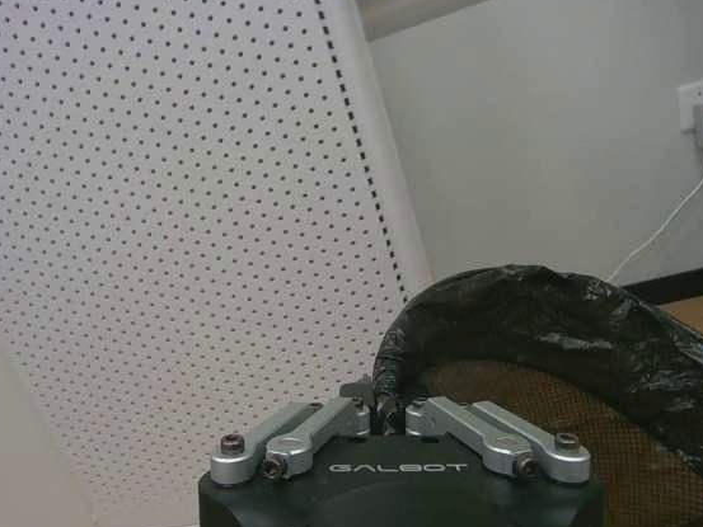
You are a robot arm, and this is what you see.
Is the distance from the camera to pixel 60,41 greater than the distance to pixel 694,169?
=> no
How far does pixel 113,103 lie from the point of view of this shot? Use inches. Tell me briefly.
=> Approximately 20.8 inches.
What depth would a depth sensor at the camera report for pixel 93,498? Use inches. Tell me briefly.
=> Roughly 27.6 inches.
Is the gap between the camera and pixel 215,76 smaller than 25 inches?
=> yes
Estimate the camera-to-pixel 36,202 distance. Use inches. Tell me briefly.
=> The depth is 22.5 inches.
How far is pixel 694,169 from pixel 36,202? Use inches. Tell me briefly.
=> I'd say 44.1 inches.
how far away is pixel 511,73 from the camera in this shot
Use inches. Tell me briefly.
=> Depth: 38.1 inches.
